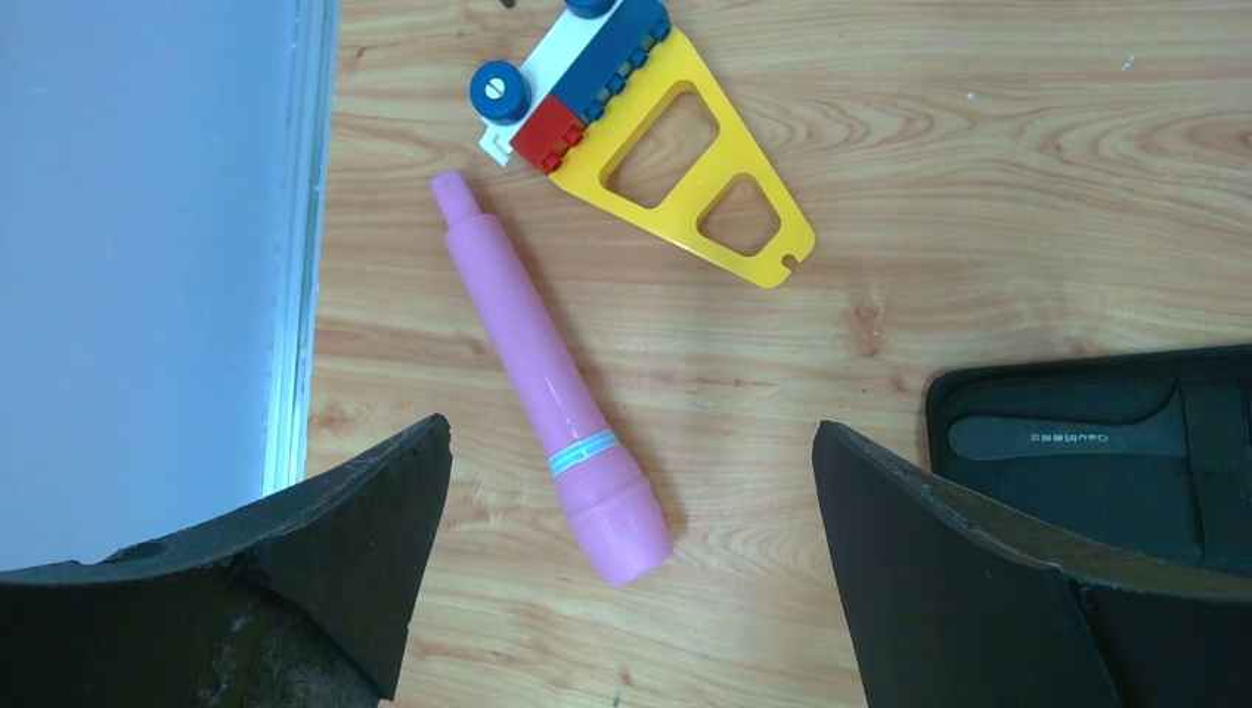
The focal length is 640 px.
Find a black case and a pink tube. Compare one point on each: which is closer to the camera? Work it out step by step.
Black case: at (1158, 502), depth ≈ 26.9 cm
Pink tube: at (606, 494), depth ≈ 29.9 cm
Comparison: 26.9 < 29.9
Closer to the camera: black case
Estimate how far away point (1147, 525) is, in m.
0.27
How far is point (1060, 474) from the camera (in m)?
0.28
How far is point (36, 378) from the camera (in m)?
0.32
